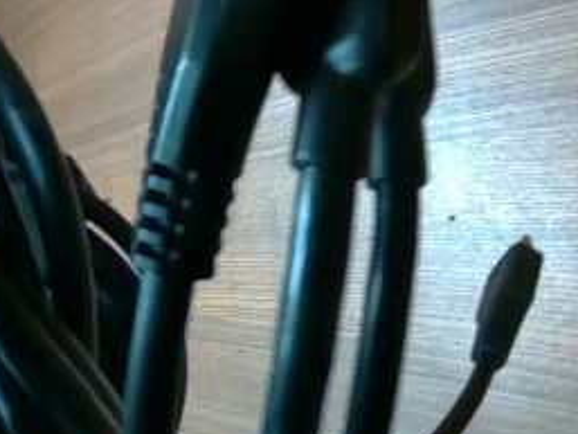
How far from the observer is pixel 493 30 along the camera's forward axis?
334mm

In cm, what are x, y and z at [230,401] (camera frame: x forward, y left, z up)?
(46.4, 3.7, -11.7)

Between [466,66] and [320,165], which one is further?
[466,66]

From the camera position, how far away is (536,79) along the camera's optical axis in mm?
318

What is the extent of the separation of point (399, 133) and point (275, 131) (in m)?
0.37

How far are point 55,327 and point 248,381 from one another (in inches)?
14.49

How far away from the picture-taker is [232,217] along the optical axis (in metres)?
0.47

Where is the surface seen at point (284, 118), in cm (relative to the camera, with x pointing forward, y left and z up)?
(43.9, 0.3, 5.9)

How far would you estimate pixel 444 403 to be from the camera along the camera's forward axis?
34.6cm

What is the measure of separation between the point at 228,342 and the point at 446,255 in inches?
6.96

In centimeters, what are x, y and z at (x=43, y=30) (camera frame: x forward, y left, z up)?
(69.8, 23.5, 17.9)

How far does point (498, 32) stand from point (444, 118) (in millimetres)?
46

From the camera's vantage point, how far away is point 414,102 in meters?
0.08

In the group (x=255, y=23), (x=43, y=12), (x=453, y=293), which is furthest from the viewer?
(x=43, y=12)

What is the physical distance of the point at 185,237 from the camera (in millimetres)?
73

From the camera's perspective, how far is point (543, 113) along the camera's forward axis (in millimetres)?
315

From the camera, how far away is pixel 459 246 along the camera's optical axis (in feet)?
1.13

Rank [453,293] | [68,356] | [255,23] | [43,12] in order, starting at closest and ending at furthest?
[255,23], [68,356], [453,293], [43,12]

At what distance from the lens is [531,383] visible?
31.4 centimetres

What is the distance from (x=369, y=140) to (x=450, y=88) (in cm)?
29.1

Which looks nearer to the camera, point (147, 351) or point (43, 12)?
point (147, 351)

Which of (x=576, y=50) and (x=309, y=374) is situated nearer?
(x=309, y=374)
